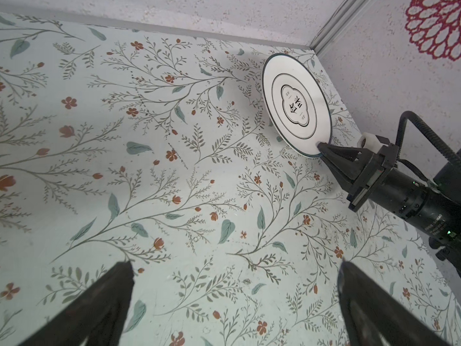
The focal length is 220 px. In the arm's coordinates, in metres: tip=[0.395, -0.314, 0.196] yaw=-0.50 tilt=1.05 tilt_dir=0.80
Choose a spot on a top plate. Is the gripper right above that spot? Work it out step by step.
Top plate: pixel (297, 106)
Where the gripper would land: (160, 281)
Error right in the image ≈ 0.187 m
Error up in the image ≈ 0.252 m
Image right, in the arm's axes = (cos(yaw), sin(yaw)) = (cos(-0.50), sin(-0.50)) = (0.878, -0.479)
Image up, in the arm's axes = (-sin(yaw), cos(yaw)) = (0.479, 0.878)
Move = error right × image right + error up × image up = 0.187 × (0.878, -0.479) + 0.252 × (0.479, 0.878) = (0.285, 0.132) m
New position = tip + move = (0.395, -0.314) + (0.285, 0.132) = (0.680, -0.182) m
Distance to move = √(0.285² + 0.132²) = 0.314 m
Lined up (within 0.02 m)? 0.314 ≥ 0.02, so no
